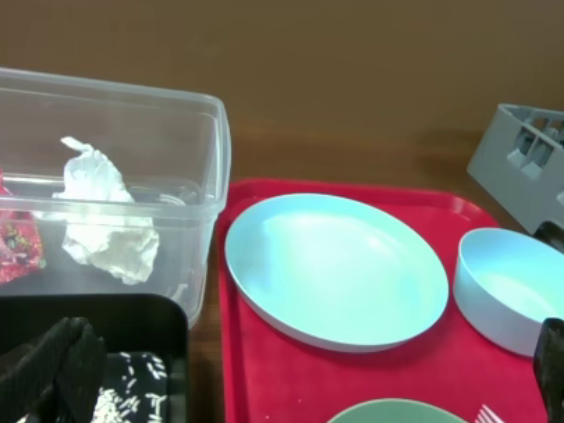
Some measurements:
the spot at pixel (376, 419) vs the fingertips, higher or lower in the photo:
lower
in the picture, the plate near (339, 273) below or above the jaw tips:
above
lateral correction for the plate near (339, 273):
right
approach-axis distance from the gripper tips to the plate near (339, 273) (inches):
9.4
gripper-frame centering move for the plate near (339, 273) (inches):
right 0.6, then down 6.5
